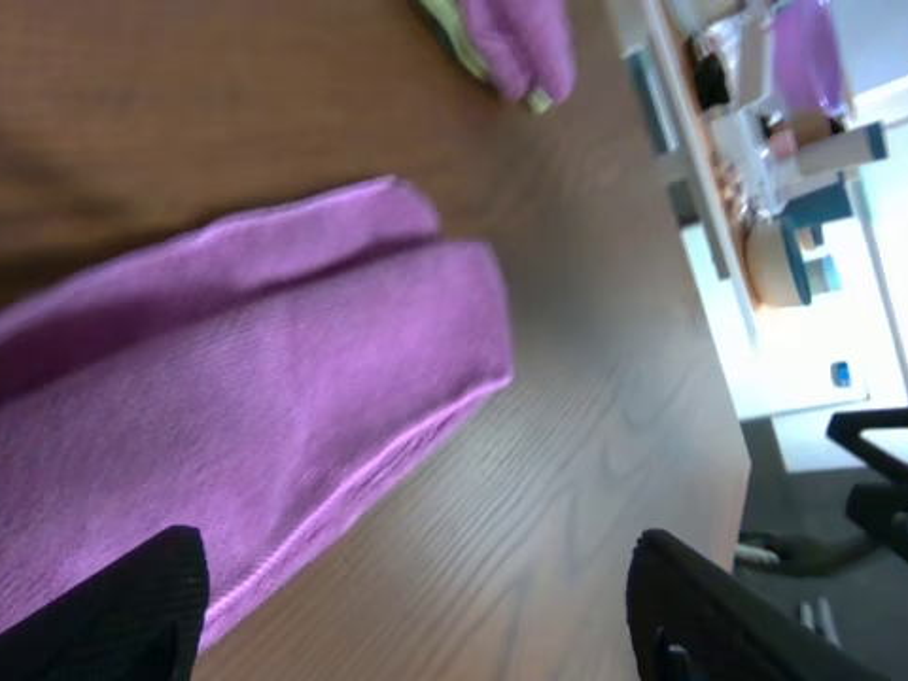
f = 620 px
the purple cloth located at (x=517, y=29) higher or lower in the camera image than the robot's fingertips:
higher
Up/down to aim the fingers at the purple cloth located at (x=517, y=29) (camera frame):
up
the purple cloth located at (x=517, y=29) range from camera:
39.1 centimetres
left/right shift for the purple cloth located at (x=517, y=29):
right 6.8 centimetres
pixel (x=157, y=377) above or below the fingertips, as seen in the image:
above
